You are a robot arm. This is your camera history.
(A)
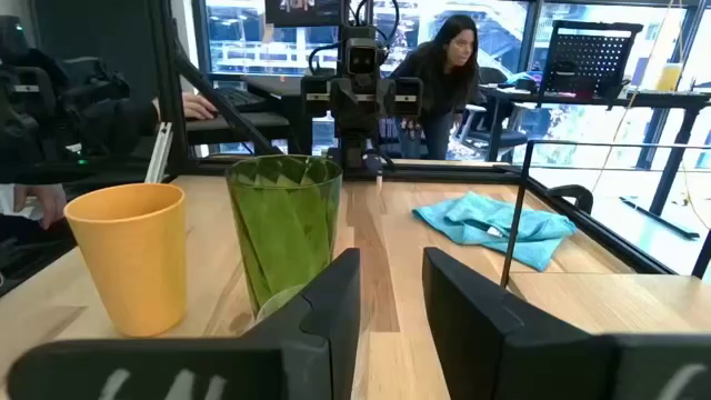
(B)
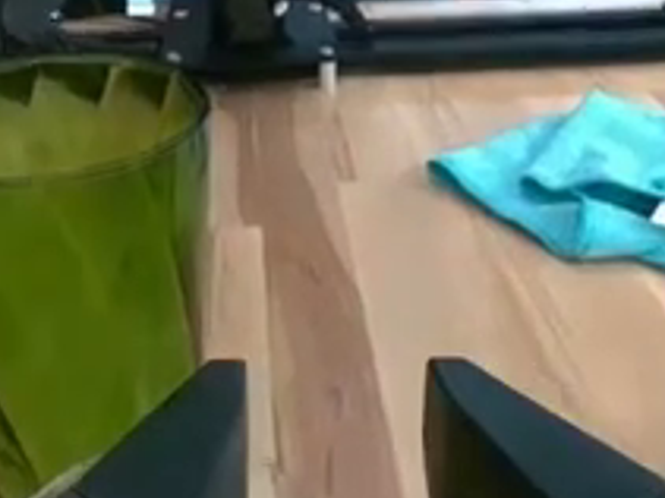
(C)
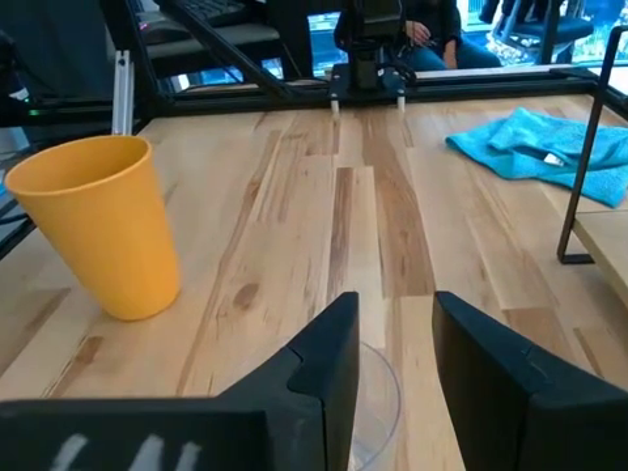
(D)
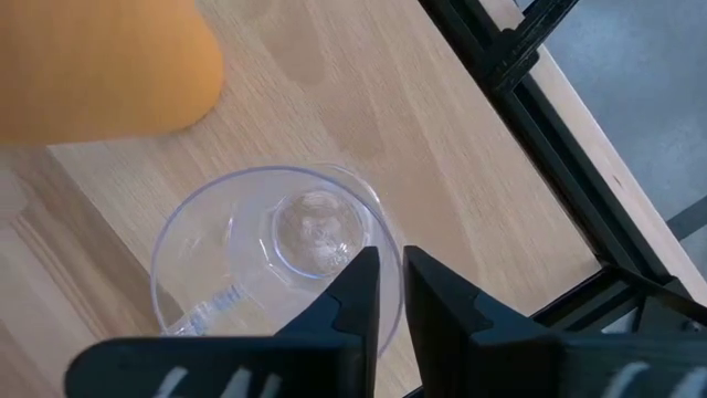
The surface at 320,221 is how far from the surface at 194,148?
0.07 metres

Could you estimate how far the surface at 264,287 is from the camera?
0.22 metres

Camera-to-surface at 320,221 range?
0.18 metres

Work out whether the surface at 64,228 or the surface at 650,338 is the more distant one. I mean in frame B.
the surface at 650,338

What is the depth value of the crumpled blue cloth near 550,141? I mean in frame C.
0.49 metres

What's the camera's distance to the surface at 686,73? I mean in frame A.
2.79 metres

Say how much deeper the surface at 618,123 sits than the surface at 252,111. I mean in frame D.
0.81 metres

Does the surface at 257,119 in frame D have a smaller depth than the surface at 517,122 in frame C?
yes

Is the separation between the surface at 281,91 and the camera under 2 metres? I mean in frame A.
yes

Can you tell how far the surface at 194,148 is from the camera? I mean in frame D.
0.18 metres

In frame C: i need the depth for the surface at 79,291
0.39 metres

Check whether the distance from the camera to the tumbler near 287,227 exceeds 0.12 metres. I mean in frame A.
yes

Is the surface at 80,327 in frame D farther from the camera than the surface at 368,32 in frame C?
no

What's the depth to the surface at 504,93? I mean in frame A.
2.62 metres

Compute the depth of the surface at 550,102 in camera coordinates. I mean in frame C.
0.64 metres

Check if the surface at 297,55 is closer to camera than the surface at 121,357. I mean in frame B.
no

